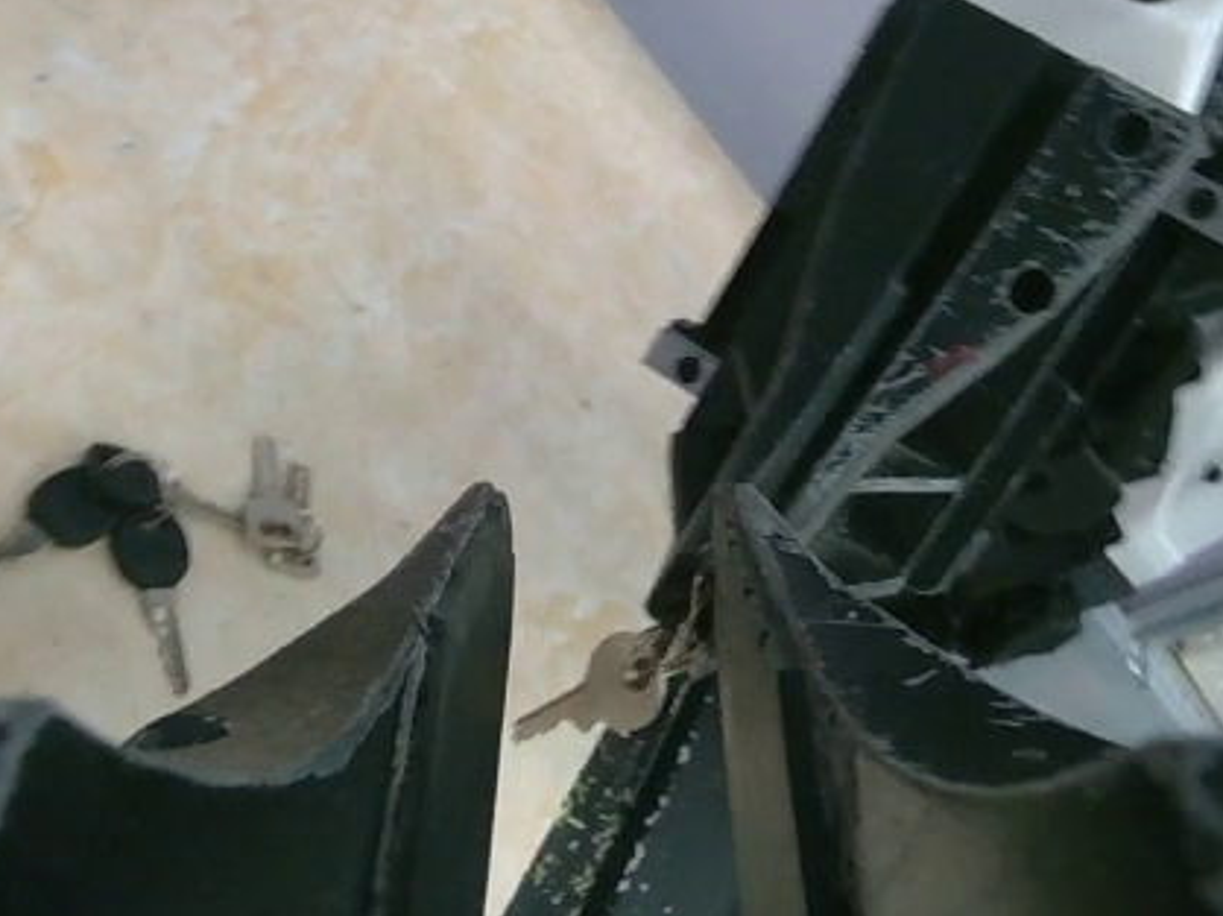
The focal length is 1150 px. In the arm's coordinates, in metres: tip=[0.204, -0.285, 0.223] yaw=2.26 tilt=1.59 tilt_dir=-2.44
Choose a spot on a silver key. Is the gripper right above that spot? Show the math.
Silver key: pixel (621, 695)
Where the gripper would land: (47, 892)
Offset right in the image ≈ 0.027 m
Offset up in the image ≈ -0.007 m, after correcting for the viewing angle (in raw pixels, the point is above the landing spot)
Image right, in the arm's axes = (cos(yaw), sin(yaw)) = (cos(2.26), sin(2.26)) = (-0.636, 0.772)
Image up, in the arm's axes = (-sin(yaw), cos(yaw)) = (-0.772, -0.636)
Move = offset right · image right + offset up · image up = 0.027 · (-0.636, 0.772) + (-0.007) · (-0.772, -0.636) = (-0.012, 0.025) m
New position = tip + move = (0.204, -0.285) + (-0.012, 0.025) = (0.192, -0.260) m
Length of the move = √((-0.012)² + 0.025²) = 0.028 m
Lined up (within 0.02 m)? 0.028 ≥ 0.02, so no
